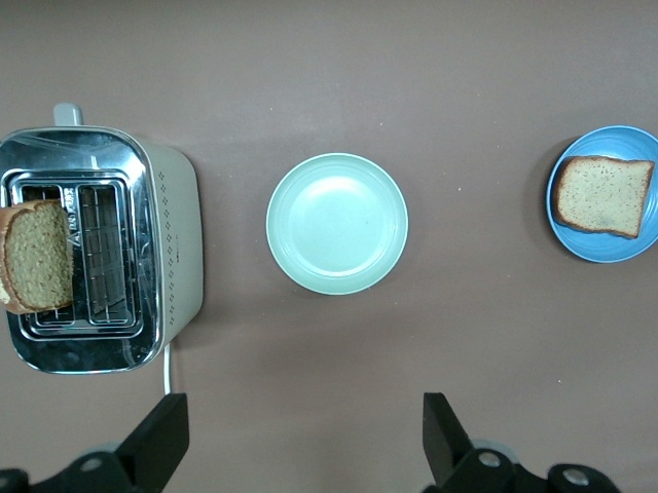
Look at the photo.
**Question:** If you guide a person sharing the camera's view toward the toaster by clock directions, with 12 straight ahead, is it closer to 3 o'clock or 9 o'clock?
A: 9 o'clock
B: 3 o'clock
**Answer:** A

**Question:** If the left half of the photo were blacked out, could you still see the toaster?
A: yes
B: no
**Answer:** B

